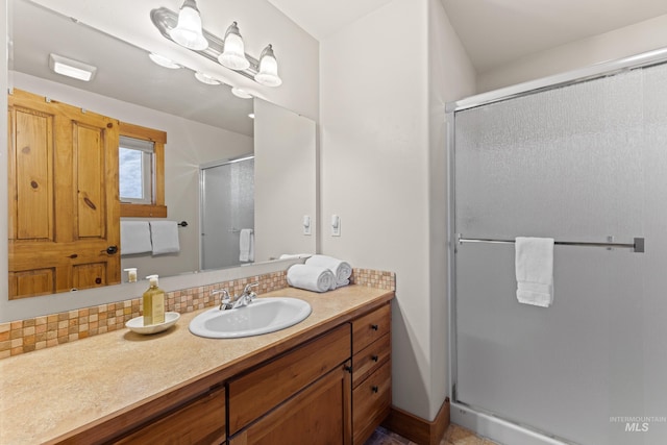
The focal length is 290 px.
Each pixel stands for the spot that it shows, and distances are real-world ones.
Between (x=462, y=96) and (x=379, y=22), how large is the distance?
0.79 metres

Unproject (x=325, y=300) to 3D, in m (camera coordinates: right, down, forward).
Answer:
(-0.04, 0.40, 1.46)

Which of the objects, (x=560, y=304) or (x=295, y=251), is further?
(x=295, y=251)

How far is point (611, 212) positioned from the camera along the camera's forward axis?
135cm

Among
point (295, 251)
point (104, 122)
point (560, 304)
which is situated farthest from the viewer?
point (295, 251)

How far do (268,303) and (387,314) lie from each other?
0.67 m

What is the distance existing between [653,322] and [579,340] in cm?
28

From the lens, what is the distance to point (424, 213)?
1546mm

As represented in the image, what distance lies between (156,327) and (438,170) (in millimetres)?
1528

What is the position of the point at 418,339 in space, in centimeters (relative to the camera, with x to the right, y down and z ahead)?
(47, 64, 159)

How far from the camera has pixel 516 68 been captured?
234 centimetres

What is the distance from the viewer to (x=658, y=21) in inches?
71.2

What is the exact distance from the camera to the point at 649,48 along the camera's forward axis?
184 cm

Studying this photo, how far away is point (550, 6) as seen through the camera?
1720mm

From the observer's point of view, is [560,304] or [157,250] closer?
[157,250]

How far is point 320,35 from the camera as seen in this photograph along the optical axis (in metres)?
1.97

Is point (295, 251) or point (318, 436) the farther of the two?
point (295, 251)

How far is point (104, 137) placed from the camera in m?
1.09

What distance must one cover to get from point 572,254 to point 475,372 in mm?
839

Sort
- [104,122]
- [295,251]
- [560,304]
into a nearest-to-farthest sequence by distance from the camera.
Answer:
[104,122] → [560,304] → [295,251]

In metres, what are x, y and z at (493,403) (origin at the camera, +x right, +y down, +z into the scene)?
(0.90, 1.02, 1.63)

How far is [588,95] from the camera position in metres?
1.38

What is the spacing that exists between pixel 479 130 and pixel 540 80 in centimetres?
34
